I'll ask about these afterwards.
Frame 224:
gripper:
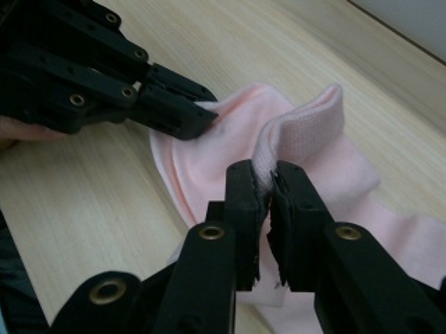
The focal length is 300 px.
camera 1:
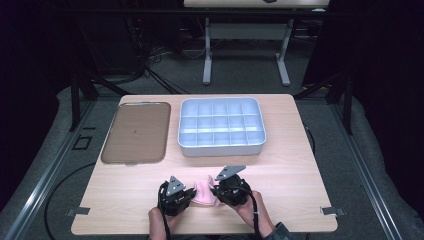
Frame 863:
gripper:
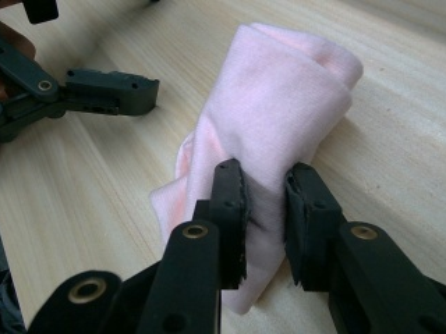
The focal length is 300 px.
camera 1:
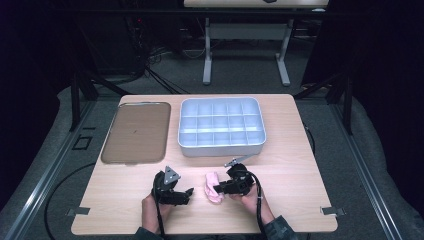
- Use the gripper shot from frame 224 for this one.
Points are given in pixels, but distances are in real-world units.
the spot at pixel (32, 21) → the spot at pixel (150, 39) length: 4 inches.
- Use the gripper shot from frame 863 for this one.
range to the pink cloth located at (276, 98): 3 inches.
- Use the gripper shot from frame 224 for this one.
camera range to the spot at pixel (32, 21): 5 inches.
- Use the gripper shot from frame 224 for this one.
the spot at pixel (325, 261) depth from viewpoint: 3 inches.
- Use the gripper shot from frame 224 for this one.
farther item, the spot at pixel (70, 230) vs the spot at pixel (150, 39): The spot at pixel (150, 39).
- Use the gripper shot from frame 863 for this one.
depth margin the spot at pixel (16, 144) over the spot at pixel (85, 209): 2 inches.
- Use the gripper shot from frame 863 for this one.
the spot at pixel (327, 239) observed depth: 3 inches.
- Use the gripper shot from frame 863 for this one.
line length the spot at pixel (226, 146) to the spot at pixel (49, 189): 5 inches.
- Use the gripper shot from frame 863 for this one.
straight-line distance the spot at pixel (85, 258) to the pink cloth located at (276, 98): 5 inches.
